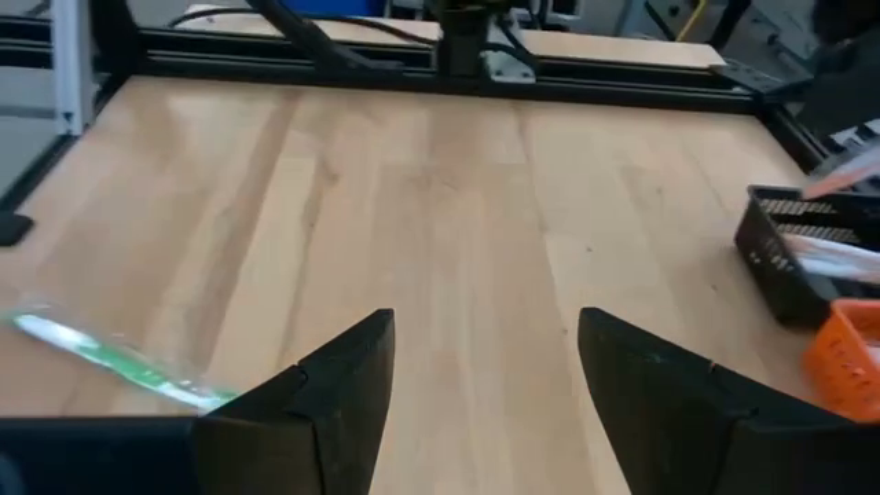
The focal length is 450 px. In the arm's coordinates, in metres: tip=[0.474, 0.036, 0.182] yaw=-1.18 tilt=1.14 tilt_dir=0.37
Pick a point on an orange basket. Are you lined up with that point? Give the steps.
Orange basket: pixel (842, 365)
Spot straight below the gripper: below the picture
Offset right in the picture ≈ 0.248 m
Offset up in the picture ≈ 0.079 m
Picture right, in the arm's axes = (cos(yaw), sin(yaw)) = (cos(-1.18), sin(-1.18)) = (0.381, -0.925)
Picture up, in the arm's axes = (-sin(yaw), cos(yaw)) = (0.925, 0.381)
Move = offset right * picture right + offset up * picture up = 0.248 * (0.381, -0.925) + 0.079 * (0.925, 0.381) = (0.168, -0.199) m
New position = tip + move = (0.474, 0.036) + (0.168, -0.199) = (0.642, -0.163) m
Length of the move = sqrt(0.168^2 + (-0.199)^2) = 0.260 m
Lined up (within 0.02 m)? 0.260 >= 0.02, so no
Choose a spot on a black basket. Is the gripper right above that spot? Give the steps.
Black basket: pixel (839, 217)
Spot straight below the gripper: below the picture
Offset right in the picture ≈ 0.330 m
Offset up in the picture ≈ 0.215 m
Picture right, in the arm's axes = (cos(yaw), sin(yaw)) = (cos(-1.18), sin(-1.18)) = (0.381, -0.925)
Picture up, in the arm's axes = (-sin(yaw), cos(yaw)) = (0.925, 0.381)
Move = offset right * picture right + offset up * picture up = 0.330 * (0.381, -0.925) + 0.215 * (0.925, 0.381) = (0.325, -0.223) m
New position = tip + move = (0.474, 0.036) + (0.325, -0.223) = (0.799, -0.187) m
Length of the move = sqrt(0.325^2 + (-0.223)^2) = 0.394 m
Lined up (within 0.02 m)? 0.394 >= 0.02, so no
